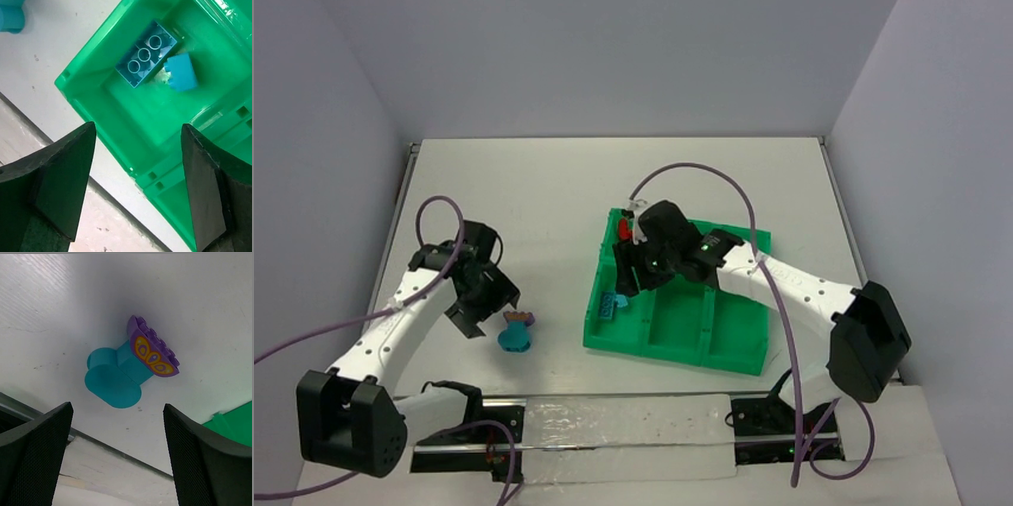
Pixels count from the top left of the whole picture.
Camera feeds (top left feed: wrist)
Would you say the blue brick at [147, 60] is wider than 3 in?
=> no
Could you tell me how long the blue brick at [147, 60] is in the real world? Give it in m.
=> approximately 0.063 m
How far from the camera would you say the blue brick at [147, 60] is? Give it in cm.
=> approximately 24.2 cm
